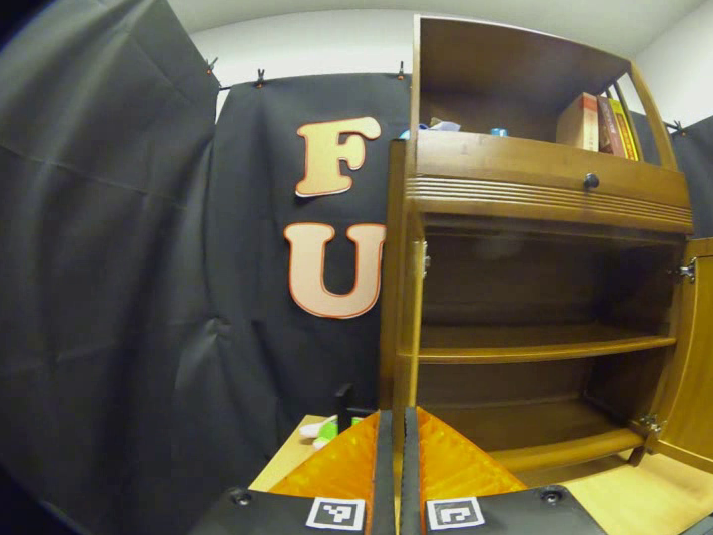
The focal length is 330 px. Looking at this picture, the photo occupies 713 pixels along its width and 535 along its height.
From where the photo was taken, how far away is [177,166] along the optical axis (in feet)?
2.634

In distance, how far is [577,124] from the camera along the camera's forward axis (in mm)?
595

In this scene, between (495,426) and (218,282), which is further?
(218,282)

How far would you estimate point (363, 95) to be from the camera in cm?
104.5

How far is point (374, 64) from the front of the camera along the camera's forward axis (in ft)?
3.744

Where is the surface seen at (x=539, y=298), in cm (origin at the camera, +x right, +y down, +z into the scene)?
(47.1, 9.2, 72.9)

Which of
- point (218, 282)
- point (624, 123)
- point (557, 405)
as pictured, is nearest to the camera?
point (624, 123)

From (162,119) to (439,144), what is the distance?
780 millimetres

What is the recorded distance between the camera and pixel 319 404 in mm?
1024

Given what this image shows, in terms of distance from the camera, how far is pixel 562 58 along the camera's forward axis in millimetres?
556

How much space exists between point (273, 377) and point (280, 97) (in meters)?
1.202

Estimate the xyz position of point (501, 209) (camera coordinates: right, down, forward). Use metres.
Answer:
(0.207, -0.095, 0.422)

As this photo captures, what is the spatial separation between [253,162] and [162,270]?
1.778 ft

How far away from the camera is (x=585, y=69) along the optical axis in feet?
1.836

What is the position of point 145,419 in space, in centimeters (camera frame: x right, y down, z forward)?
(-55.4, 43.1, 59.6)

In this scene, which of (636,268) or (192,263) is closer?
(636,268)

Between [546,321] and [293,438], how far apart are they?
776 mm

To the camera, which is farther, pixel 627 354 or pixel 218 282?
pixel 218 282

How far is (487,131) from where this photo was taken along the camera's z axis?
805mm

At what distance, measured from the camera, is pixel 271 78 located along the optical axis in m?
1.180

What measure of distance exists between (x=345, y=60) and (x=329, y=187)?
2.633 ft

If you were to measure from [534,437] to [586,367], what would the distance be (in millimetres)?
340

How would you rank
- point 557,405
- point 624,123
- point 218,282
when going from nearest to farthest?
point 624,123, point 557,405, point 218,282
